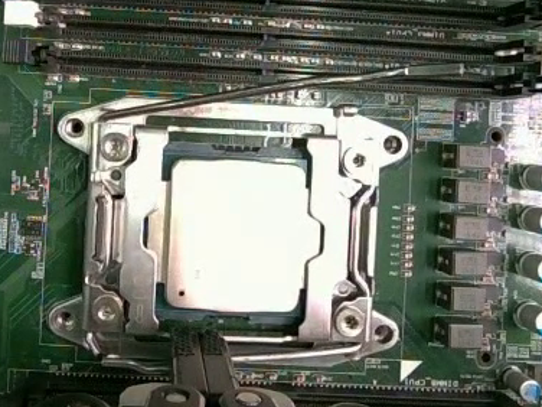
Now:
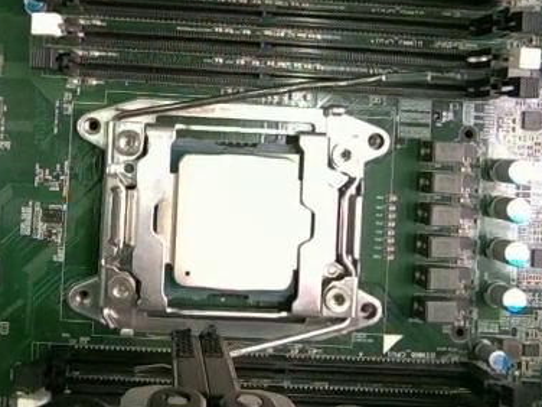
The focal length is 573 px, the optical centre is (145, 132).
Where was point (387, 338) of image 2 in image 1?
[404, 364]
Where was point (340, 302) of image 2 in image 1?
[353, 325]
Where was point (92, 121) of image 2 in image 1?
[75, 123]
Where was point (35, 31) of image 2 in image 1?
[9, 20]
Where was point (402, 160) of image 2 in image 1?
[422, 166]
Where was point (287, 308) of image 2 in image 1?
[293, 331]
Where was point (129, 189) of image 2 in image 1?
[115, 199]
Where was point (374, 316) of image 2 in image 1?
[389, 340]
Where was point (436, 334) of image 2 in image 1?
[459, 359]
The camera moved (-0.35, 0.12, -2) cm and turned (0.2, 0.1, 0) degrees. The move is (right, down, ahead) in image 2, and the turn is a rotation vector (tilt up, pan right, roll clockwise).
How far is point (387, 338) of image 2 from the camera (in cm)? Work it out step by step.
Same point in image 1: (404, 364)
Lens distortion: small
Without the rotation = (404, 364) rotated by (-0.2, -0.1, 0) degrees = (403, 366)
Shift in y = 366 - 338 = 28 px
Pixels from centre = 366 - 132 = 234 px
Depth = (focal length * move down - pixels from centre * move ahead) / shift = (573 * 0.12 - 234 * (-2)) / 28 = (68.76 - (-468)) / 28 = 536.76 / 28 = 19.2 cm
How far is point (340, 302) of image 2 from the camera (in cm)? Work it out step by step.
Same point in image 1: (353, 325)
Lens distortion: small
Without the rotation = (353, 325) rotated by (-0.2, -0.1, 0) degrees = (352, 327)
Shift in y = 327 - 302 = 25 px
Pixels from centre = 327 - 132 = 195 px
Depth = (focal length * move down - pixels from centre * move ahead) / shift = (573 * 0.12 - 195 * (-2)) / 25 = (68.76 - (-390)) / 25 = 458.76 / 25 = 18.4 cm
